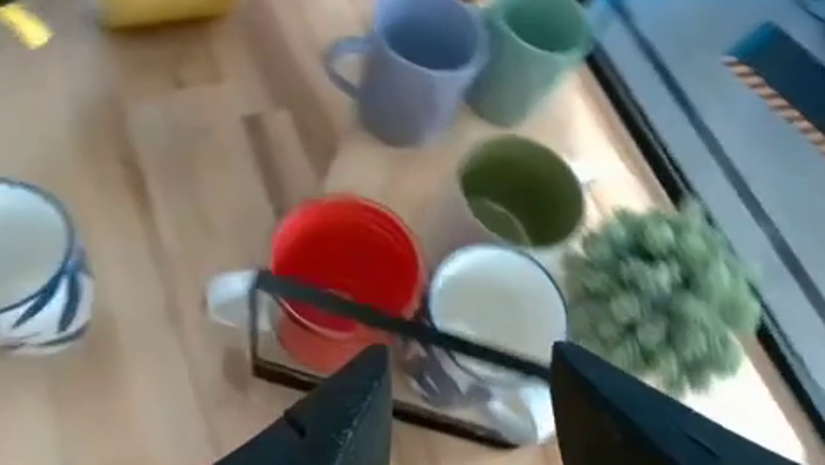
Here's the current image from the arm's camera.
> If a cloth were dragged sideways across the view toward the right, which would be the final one it met, the red mug at (345, 243) or the white mug at (493, 300)?
the white mug
> Loading items starting from the right side of the image, is the white mug at (493, 300) loaded after or before the red mug at (345, 243)?
before
